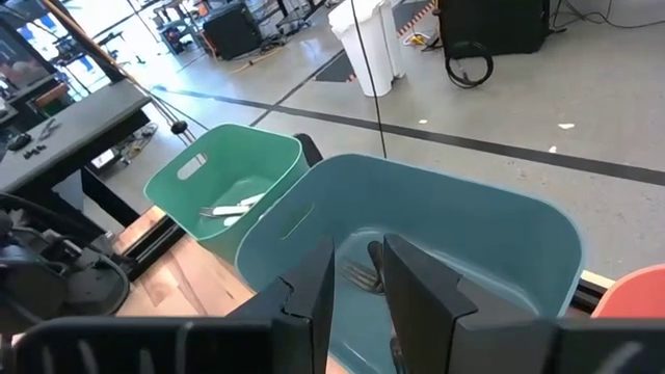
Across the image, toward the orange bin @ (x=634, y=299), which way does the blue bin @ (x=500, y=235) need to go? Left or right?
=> right
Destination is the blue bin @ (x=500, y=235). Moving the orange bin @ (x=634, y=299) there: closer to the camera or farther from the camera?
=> farther
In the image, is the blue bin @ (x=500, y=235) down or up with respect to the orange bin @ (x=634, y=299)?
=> up
